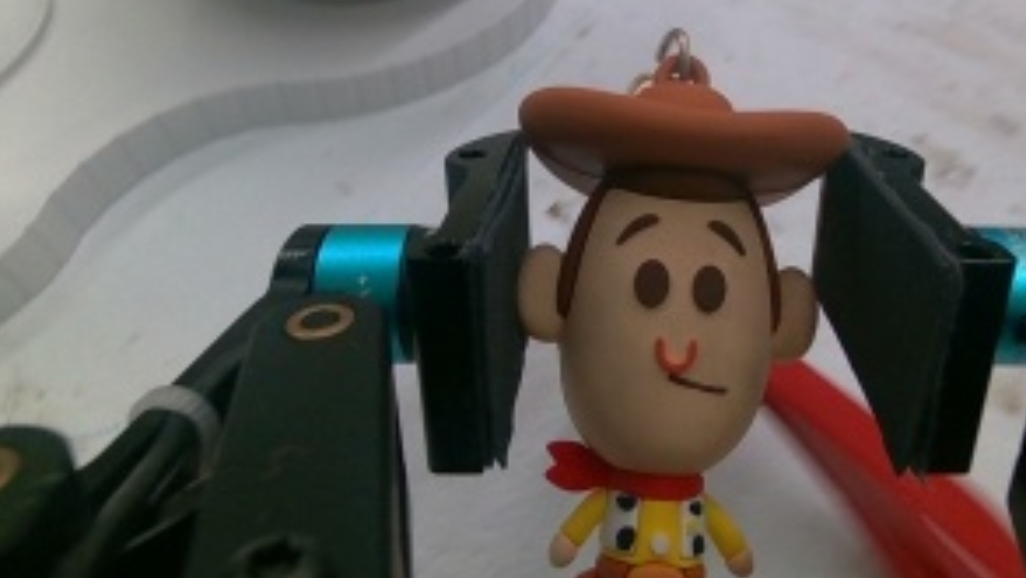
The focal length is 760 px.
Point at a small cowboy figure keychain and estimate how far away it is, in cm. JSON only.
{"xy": [667, 306], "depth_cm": 8.1}
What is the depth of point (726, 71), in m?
0.245
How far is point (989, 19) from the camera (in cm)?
27.6
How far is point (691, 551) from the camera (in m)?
0.075
